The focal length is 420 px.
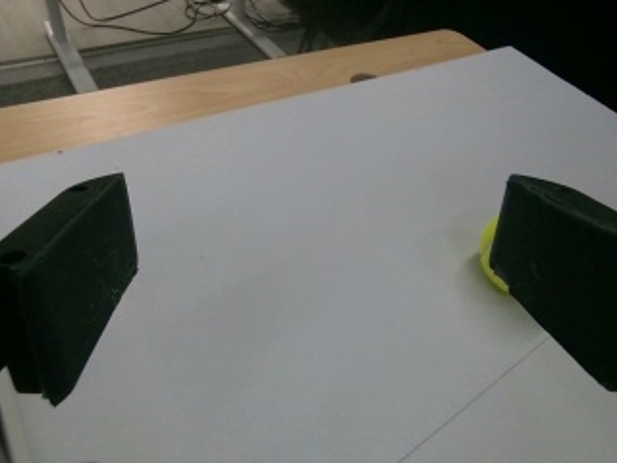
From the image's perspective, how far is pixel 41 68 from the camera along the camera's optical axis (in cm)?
150.9

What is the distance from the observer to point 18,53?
60.67 inches

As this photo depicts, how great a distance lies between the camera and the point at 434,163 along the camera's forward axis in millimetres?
396

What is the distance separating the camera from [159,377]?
0.222 metres

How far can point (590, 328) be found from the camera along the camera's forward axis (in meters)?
0.074

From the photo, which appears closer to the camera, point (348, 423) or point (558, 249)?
point (558, 249)

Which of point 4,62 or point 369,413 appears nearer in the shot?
point 369,413

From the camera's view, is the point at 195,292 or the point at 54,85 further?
the point at 54,85

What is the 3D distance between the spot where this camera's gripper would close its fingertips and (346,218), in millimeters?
220

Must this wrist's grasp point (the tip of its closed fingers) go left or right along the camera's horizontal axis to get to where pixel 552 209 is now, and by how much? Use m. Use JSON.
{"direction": "right", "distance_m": 0.048}

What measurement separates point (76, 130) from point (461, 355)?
36.2 cm

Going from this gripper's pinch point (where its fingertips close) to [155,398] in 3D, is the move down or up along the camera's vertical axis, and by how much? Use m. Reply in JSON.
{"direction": "down", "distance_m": 0.092}

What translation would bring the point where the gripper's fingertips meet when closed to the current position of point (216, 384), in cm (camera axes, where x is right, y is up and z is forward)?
(-4.9, -8.8, 11.8)

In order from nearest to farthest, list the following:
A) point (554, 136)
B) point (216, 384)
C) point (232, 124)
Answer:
point (216, 384), point (232, 124), point (554, 136)

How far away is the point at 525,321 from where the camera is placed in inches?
11.69

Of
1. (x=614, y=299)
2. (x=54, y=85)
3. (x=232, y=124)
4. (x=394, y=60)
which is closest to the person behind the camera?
(x=614, y=299)

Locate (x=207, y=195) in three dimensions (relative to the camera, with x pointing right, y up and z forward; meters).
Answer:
(-0.077, 0.027, 0.313)

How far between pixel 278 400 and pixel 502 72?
1.709 feet

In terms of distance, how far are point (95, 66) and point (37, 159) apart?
60.97 inches

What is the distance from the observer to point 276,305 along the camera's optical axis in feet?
0.870

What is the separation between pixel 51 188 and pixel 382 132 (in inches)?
11.50

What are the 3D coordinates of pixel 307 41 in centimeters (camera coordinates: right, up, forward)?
(-0.7, 90.3, 198.7)

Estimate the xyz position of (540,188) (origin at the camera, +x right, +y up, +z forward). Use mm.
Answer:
(48, 9, 89)

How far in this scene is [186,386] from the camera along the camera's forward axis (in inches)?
8.75

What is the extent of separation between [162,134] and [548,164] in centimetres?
37.4

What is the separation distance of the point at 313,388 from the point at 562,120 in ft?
1.483

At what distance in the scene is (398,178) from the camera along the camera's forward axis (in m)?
0.371
